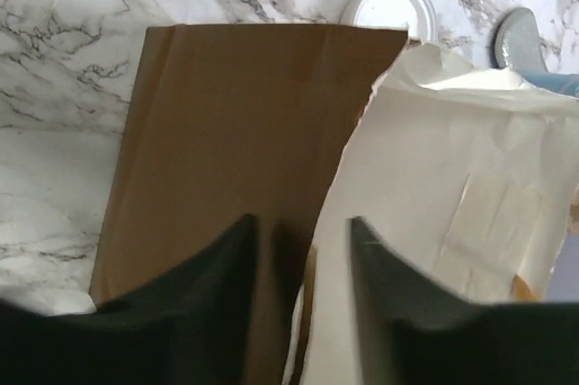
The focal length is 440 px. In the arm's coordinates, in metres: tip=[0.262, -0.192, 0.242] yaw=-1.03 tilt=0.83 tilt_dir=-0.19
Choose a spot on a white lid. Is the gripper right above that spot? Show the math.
White lid: at (393, 5)
Where the gripper would land: (128, 126)
Offset right in the image: about 0.263 m
Offset up in the image: about 0.095 m
Image right, in the arm's axes = (cos(yaw), sin(yaw)) = (cos(-1.03), sin(-1.03)) = (0.515, -0.857)
Image up, in the arm's axes = (-sin(yaw), cos(yaw)) = (0.857, 0.515)
Move = offset right * image right + offset up * image up = 0.263 * (0.515, -0.857) + 0.095 * (0.857, 0.515) = (0.217, -0.176) m
Goal = tip + move = (0.262, -0.192) + (0.217, -0.176) = (0.479, -0.368) m
Length of the move = sqrt(0.217^2 + (-0.176)^2) = 0.279 m
Lined up (within 0.02 m)? 0.279 >= 0.02, so no
